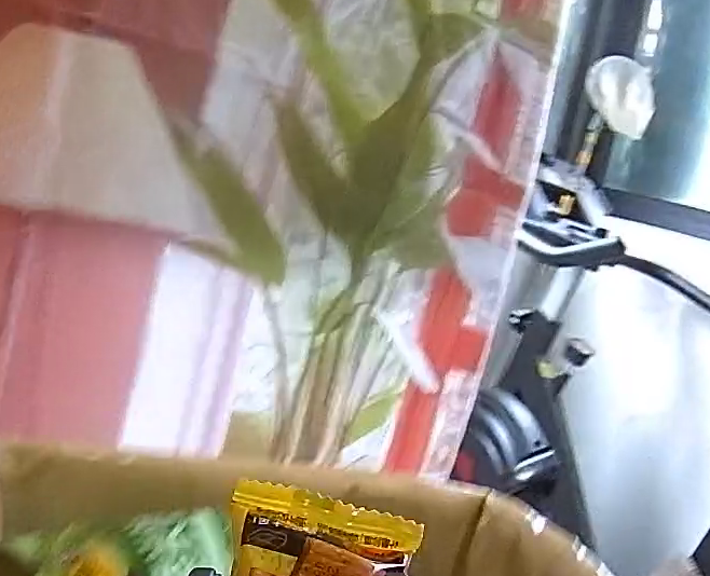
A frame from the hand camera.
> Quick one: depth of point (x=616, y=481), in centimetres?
approximately 156.8 centimetres
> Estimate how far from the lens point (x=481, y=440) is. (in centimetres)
approximately 154.6 centimetres
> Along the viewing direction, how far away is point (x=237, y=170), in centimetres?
approximately 59.2 centimetres
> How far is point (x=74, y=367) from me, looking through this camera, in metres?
approximately 0.541 metres
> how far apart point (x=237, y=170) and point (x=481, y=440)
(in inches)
approximately 42.5 inches
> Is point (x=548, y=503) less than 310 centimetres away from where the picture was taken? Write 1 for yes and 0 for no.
1
